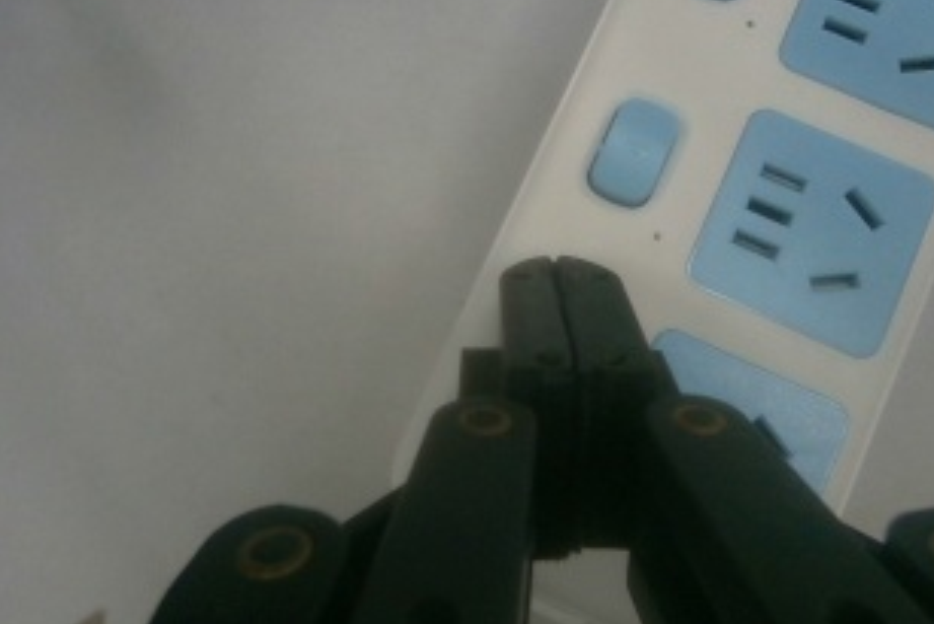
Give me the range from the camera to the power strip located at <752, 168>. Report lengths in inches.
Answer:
~4.4 inches
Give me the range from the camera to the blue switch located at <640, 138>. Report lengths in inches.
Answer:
~4.4 inches
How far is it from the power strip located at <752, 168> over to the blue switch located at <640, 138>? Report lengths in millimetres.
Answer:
~20 millimetres
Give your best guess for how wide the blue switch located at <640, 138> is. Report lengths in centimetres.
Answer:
~1.1 centimetres
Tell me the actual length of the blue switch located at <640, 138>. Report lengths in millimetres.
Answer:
~18 millimetres
